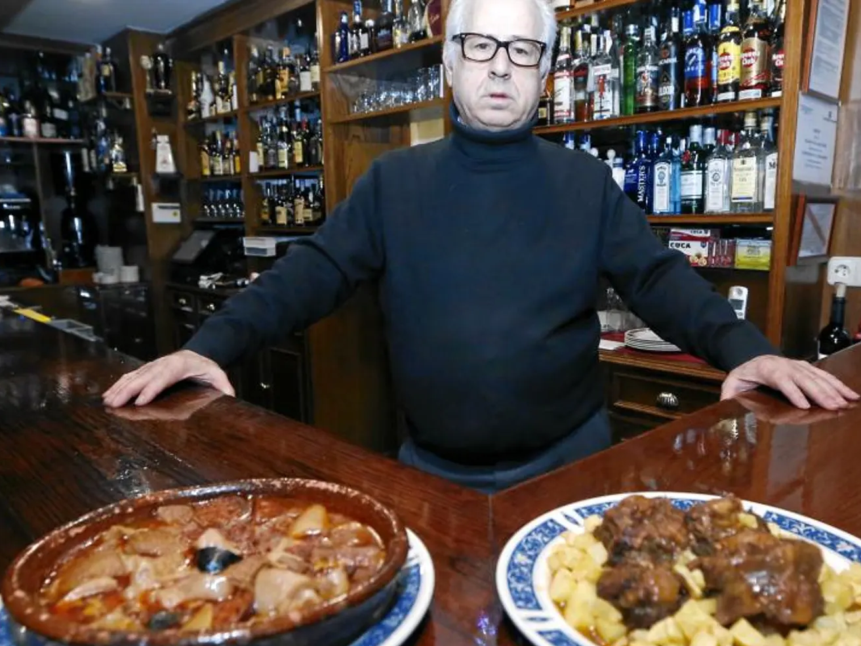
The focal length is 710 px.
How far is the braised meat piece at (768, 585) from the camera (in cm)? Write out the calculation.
Edge pixels: (700, 561), (823, 561)
True size ≈ 9.2 cm
Size in the image = 823 - 700 = 123 px
Distance from the camera = focal length × true size / size in the image = 710 × 9.2 / 123 = 53.1 cm
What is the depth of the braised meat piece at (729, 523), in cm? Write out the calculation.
Edge pixels: (692, 549), (763, 521)
True size ≈ 6.7 cm
Size in the image = √((763 - 692)² + (549 - 521)²) = 76 px
Distance from the camera = focal length × true size / size in the image = 710 × 6.7 / 76 = 62.6 cm
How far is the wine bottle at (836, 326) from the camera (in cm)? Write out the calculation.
Edge pixels: (837, 283), (845, 348)
True size ≈ 20.6 cm
Size in the image = √((845 - 837)² + (348 - 283)²) = 65 px
Distance from the camera = focal length × true size / size in the image = 710 × 20.6 / 65 = 225.0 cm
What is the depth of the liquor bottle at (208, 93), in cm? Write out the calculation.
Edge pixels: (203, 74), (209, 117)
True size ≈ 28.2 cm
Size in the image = √((209 - 203)² + (117 - 74)²) = 43 px
Distance from the camera = focal length × true size / size in the image = 710 × 28.2 / 43 = 465.6 cm
